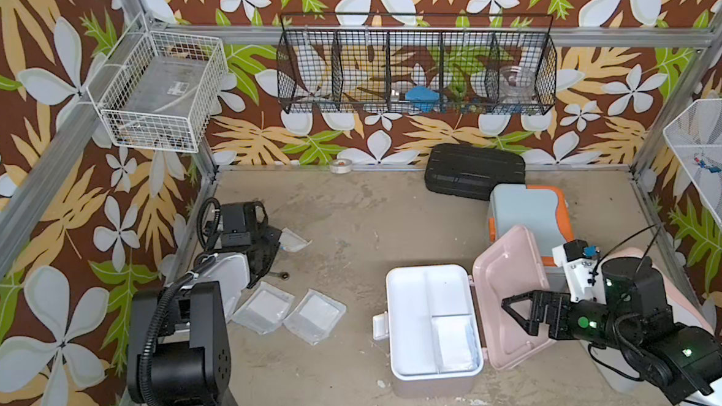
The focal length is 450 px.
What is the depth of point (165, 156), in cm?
105.7
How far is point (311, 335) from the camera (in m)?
0.92
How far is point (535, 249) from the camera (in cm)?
75.4
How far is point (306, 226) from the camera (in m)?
1.12
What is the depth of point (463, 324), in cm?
83.3
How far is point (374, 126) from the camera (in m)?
1.17
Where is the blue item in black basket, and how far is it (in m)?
(423, 98), 0.962 m
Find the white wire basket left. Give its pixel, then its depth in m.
(154, 97), 0.856 m
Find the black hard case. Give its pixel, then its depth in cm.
(458, 169), 114.3 cm
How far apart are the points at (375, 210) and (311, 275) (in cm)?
23.5
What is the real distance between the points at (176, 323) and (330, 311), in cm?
44.7
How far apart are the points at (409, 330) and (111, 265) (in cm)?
58.1
